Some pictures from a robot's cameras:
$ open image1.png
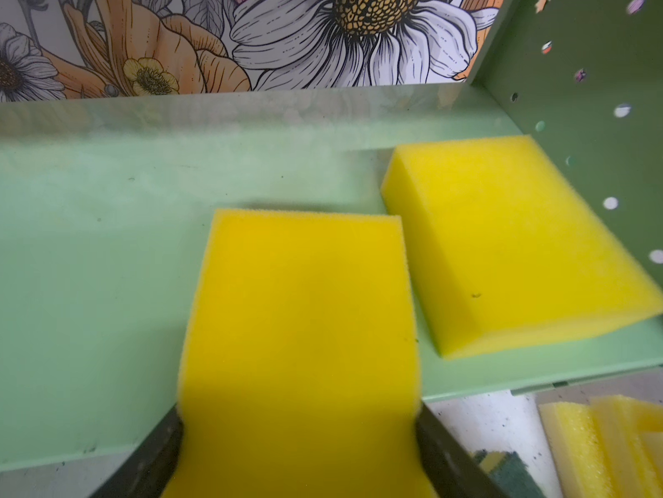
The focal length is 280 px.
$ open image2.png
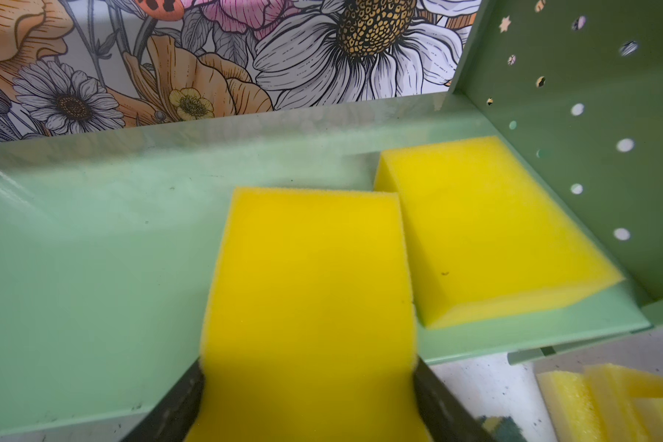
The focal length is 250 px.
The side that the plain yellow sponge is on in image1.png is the right.
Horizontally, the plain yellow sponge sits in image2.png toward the right.
